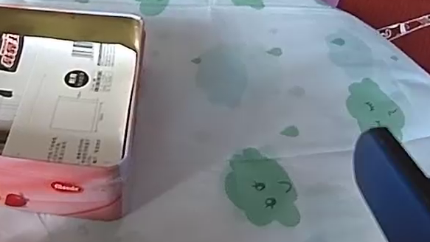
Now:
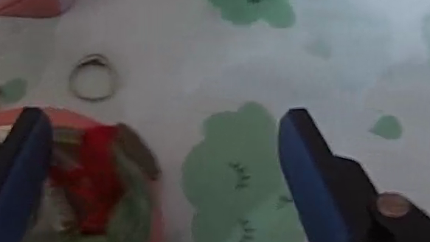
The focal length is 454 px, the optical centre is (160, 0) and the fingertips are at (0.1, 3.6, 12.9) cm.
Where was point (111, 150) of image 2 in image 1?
out of view
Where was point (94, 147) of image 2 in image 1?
out of view
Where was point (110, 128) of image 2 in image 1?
out of view
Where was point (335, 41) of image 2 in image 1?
[328, 234]
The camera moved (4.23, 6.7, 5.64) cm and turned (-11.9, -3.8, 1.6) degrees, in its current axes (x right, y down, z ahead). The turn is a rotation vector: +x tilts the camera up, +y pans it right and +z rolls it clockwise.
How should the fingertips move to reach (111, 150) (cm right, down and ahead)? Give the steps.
Match in image 1: out of view, so can't triangulate
Depth by eye ≈ 11.8 cm
Right of the camera ≈ -1.3 cm
Down from the camera ≈ 4.1 cm
Offset = (right, down, depth) - fingertips = (-1.3, 4.1, 11.8) - (0.1, 3.6, 12.9) = (-1.4, 0.5, -1.1) cm
Would closing now pinch that exact spot? yes
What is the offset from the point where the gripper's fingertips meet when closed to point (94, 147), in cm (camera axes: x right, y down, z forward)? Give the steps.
Match in image 1: out of view, so can't triangulate
Depth by eye ≈ 11.9 cm
Right of the camera ≈ -1.8 cm
Down from the camera ≈ 4.0 cm
Offset = (right, down, depth) - fingertips = (-1.8, 4.0, 11.9) - (0.1, 3.6, 12.9) = (-1.9, 0.4, -1.0) cm
Would closing now pinch that exact spot? yes
